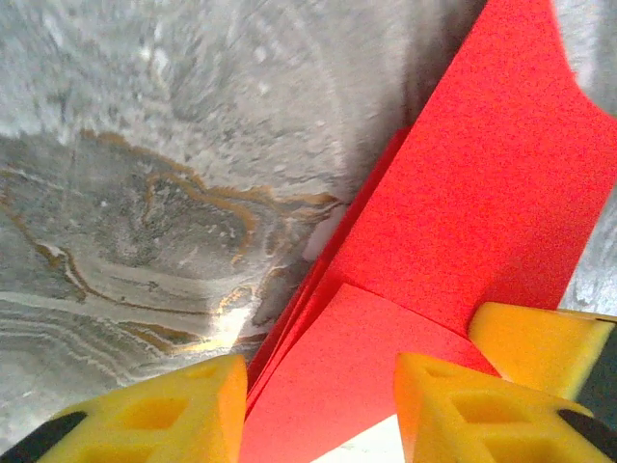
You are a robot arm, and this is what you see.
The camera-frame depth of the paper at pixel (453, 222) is 12.4 centimeters.
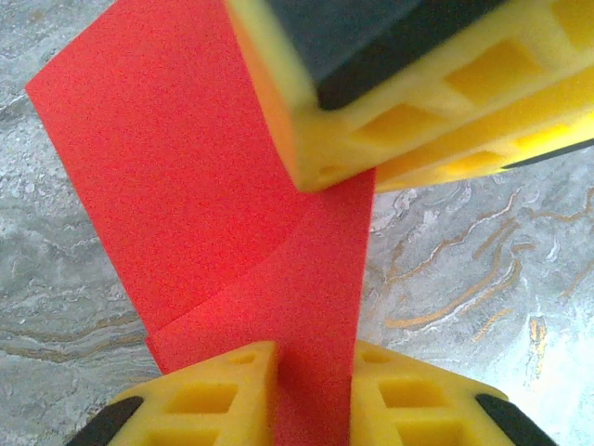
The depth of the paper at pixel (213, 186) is 13.4 centimeters.
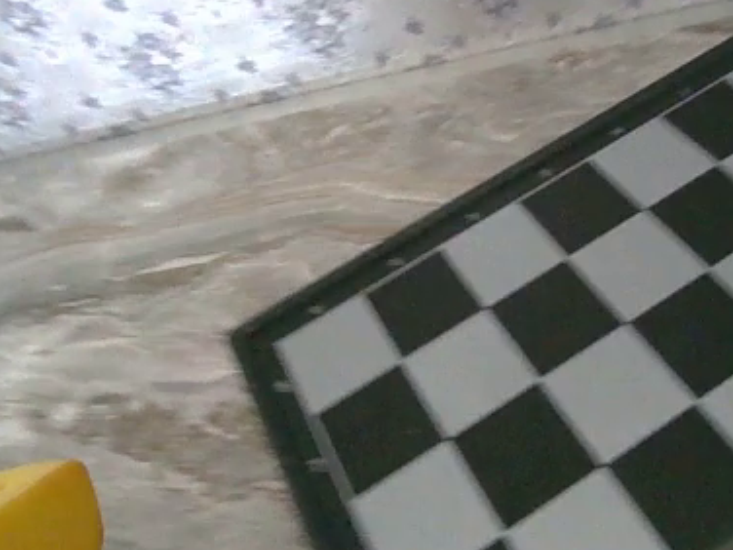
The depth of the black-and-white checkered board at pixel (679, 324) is 27.4 centimeters.
